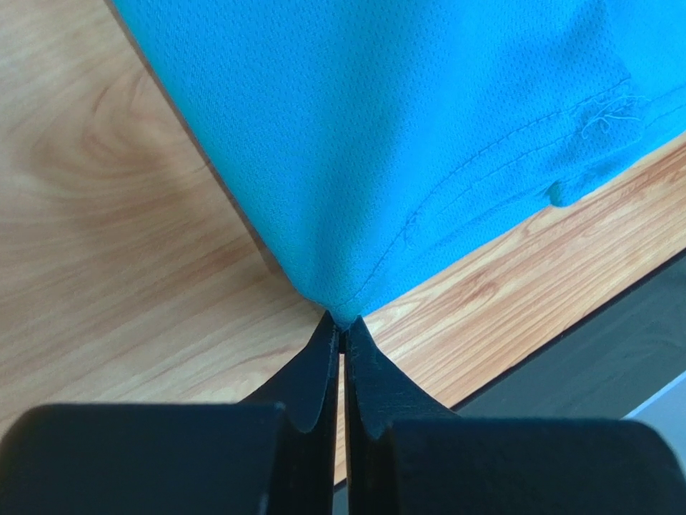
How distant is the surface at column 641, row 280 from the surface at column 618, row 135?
Roughly 4.0in in a straight line.
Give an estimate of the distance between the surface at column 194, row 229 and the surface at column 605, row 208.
Just about 6.4in.
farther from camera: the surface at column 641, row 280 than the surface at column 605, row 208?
Yes
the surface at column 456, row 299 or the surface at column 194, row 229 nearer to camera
It looks like the surface at column 194, row 229 is nearer.
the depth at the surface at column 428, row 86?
Close to 4.7in.
